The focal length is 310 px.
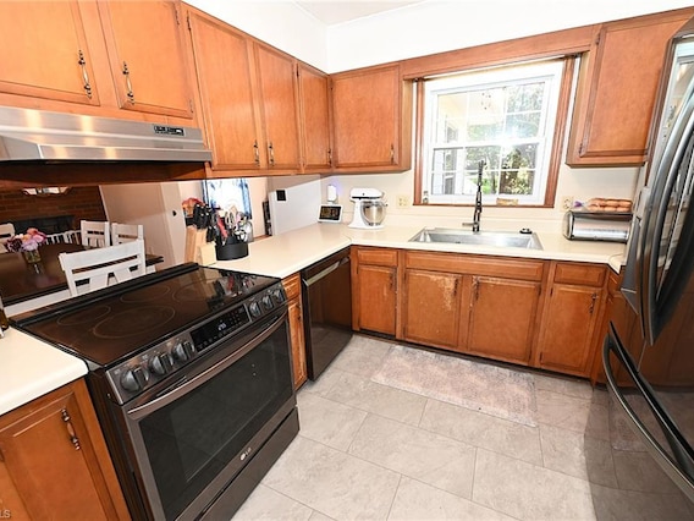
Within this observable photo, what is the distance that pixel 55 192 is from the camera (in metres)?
4.16

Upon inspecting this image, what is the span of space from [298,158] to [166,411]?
183cm

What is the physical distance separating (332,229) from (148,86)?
1.65 metres

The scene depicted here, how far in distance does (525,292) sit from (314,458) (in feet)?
5.23

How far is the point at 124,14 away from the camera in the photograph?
1265 millimetres

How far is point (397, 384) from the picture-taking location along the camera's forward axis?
6.92ft

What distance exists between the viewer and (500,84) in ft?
7.66

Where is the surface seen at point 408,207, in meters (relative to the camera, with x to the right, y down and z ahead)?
(0.55, -0.48, 2.80)

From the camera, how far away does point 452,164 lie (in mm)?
2633

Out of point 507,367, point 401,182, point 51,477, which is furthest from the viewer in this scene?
point 401,182

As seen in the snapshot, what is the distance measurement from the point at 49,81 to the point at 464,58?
2.26 metres

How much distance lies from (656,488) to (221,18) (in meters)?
2.54

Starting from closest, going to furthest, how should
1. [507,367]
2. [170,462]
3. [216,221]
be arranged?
[170,462] < [216,221] < [507,367]

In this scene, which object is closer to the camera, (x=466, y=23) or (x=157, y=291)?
(x=157, y=291)

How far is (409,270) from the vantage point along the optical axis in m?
2.30

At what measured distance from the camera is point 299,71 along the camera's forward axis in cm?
228

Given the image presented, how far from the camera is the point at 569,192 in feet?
7.42

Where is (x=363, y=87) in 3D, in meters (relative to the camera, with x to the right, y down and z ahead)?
(0.13, -1.38, 2.50)

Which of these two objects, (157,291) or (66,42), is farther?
(157,291)

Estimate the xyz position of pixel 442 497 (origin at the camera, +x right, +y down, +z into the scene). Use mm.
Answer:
(427, 1051, 1390)

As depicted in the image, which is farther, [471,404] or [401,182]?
[401,182]

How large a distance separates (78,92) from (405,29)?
2139 mm

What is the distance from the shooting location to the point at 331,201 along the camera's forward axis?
3.09 metres
